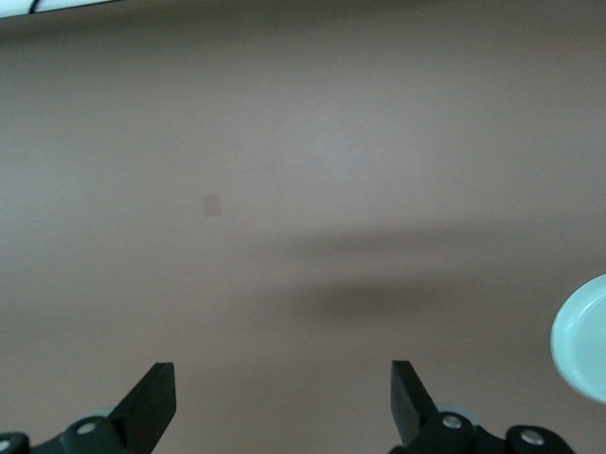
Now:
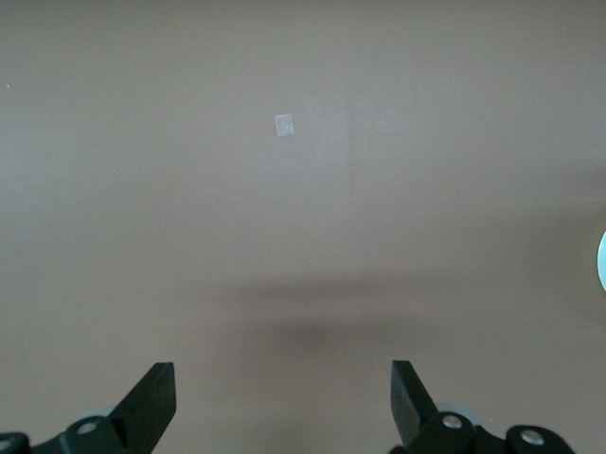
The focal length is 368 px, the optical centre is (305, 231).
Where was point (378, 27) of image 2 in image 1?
[302, 102]
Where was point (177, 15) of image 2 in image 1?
[98, 98]
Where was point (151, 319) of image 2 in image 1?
[97, 400]
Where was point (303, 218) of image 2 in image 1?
[237, 301]
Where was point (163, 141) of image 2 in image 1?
[94, 226]
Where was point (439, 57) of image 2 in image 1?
[369, 131]
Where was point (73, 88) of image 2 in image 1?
[4, 176]
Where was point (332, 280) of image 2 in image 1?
[270, 364]
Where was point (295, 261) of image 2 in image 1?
[232, 345]
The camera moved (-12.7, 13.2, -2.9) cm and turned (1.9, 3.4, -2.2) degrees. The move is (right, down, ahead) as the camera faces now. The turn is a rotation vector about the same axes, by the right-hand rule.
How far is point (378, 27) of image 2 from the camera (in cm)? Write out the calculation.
Same point in image 1: (302, 102)
Lens distortion: small
Corrected for the turn = (302, 102) rotated by (-1.9, -3.4, 2.2) degrees = (285, 115)
Shift in x = 285 - 378 = -93 px
Pixels from centre = 285 - 305 = -20 px
Depth = (focal length * move right - pixels from centre * move ahead) / shift = (368 * (-12.7) - (-20) * (-2.9)) / (-93) = (-4673.6 - 58) / (-93) = -4731.6 / (-93) = 50.9 cm
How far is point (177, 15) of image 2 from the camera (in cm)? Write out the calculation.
Same point in image 1: (98, 98)
Lens distortion: small
Corrected for the turn = (98, 98) rotated by (-1.9, -3.4, 2.2) degrees = (76, 99)
Shift in x = 76 - 177 = -101 px
Pixels from centre = 76 - 305 = -229 px
Depth = (focal length * move right - pixels from centre * move ahead) / shift = (368 * (-12.7) - (-229) * (-2.9)) / (-101) = (-4673.6 - 664.1) / (-101) = -5337.7 / (-101) = 52.8 cm
